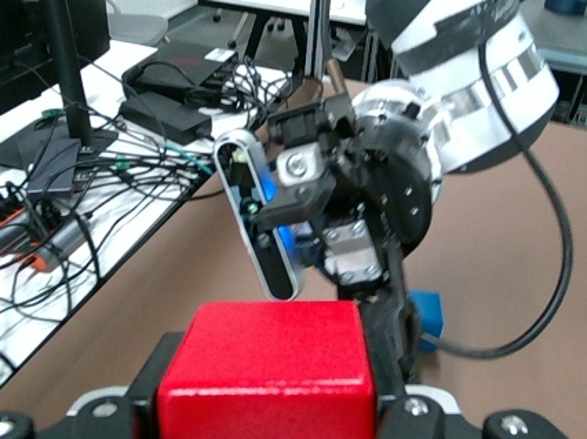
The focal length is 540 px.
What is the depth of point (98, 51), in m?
1.148
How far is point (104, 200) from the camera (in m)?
0.864
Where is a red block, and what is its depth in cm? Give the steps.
Pixel: (268, 399)
Edges: (159, 392), (374, 392)
Span in the image = 374 - 159 = 215 px
Actual span ≈ 4.5 cm
Depth = focal length × actual span / span in the image = 540 × 4.5 / 215 = 11.3 cm
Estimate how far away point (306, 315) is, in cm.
14.4
